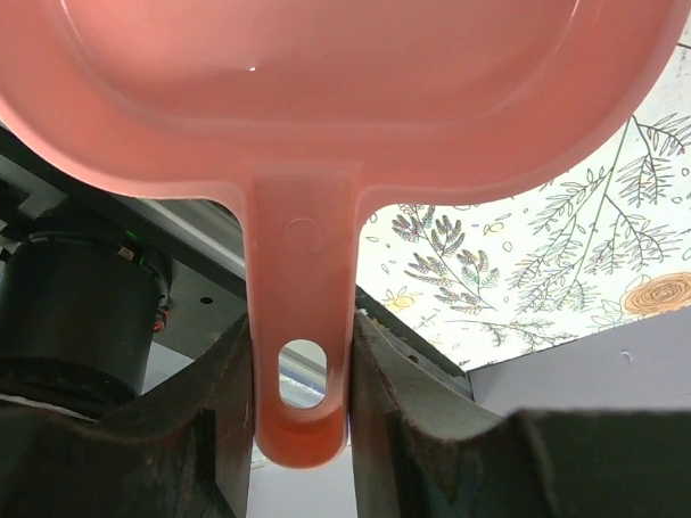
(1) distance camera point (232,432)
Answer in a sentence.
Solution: Point (232,432) appears at a camera distance of 8.3 cm.
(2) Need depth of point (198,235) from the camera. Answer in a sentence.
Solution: The camera sees point (198,235) at a depth of 21.4 cm.
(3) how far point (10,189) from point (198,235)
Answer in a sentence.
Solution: The segment joining point (10,189) and point (198,235) has a length of 7.4 cm.
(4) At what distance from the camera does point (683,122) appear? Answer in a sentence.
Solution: In camera coordinates, point (683,122) has a depth of 18.3 cm.
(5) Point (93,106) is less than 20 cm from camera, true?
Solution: Yes
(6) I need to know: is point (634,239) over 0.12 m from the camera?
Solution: Yes
